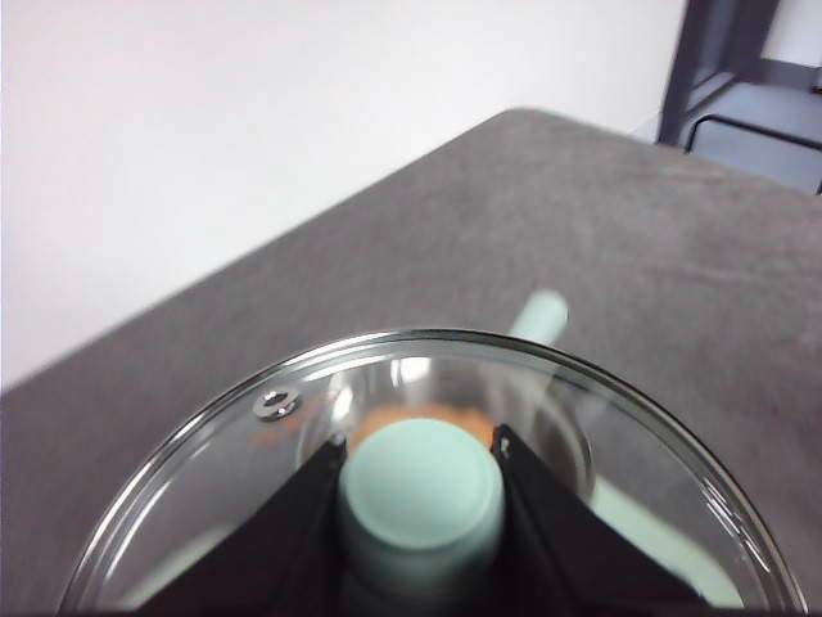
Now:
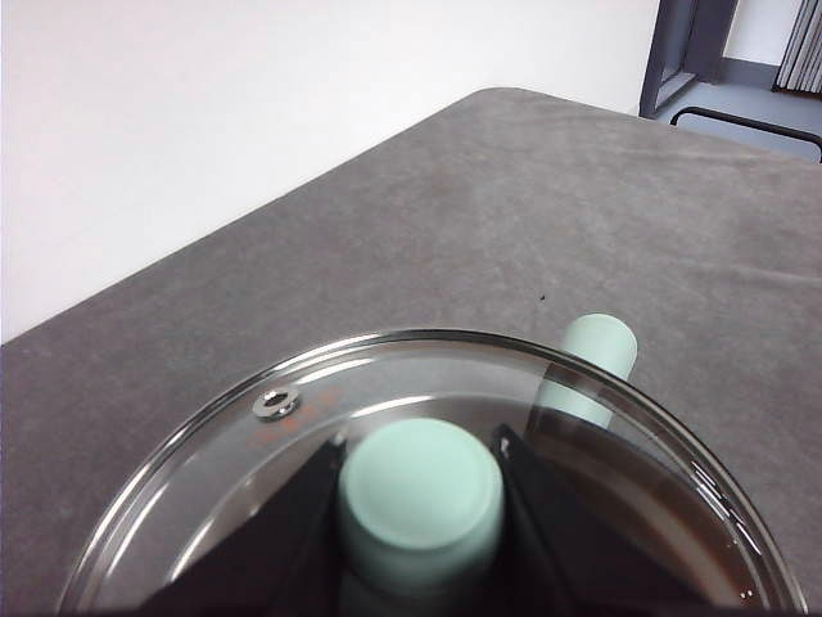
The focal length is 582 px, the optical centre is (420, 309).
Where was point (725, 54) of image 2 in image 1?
[764, 55]
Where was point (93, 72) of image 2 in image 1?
[220, 116]
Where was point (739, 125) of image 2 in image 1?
[754, 133]
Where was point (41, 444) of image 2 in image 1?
[186, 368]
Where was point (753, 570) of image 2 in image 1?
moved
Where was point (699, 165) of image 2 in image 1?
[676, 182]
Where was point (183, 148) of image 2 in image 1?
[274, 166]
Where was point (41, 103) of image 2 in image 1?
[186, 138]
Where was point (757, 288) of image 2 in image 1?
[697, 282]
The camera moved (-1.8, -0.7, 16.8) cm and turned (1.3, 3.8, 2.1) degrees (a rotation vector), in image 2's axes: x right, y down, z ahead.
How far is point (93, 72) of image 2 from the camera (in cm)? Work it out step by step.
Match in image 1: (220, 116)
Lens distortion: small
Without the rotation = (220, 116) rotated by (-1.3, -3.8, -2.1) degrees = (170, 134)
Disparity in x = 170 − 93 = 77 px
Pixels from centre = 170 − 420 = -250 px
Depth = (focal length × move right − pixels from centre × move ahead) ÷ disparity = (582 × (-1.8) − (-250) × 16.8) ÷ 77 = (-1047.6 − (-4200)) ÷ 77 = 3152.4 ÷ 77 = 40.9 cm
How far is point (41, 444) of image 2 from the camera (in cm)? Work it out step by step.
Match in image 1: (186, 368)
Lens distortion: small
Without the rotation = (186, 368) rotated by (-1.3, -3.8, -2.1) degrees = (142, 393)
Disparity in x = 142 − 41 = 101 px
Pixels from centre = 142 − 420 = -278 px
Depth = (focal length × move right − pixels from centre × move ahead) ÷ disparity = (582 × (-1.8) − (-278) × 16.8) ÷ 101 = (-1047.6 − (-4670.4)) ÷ 101 = 3622.8 ÷ 101 = 35.9 cm
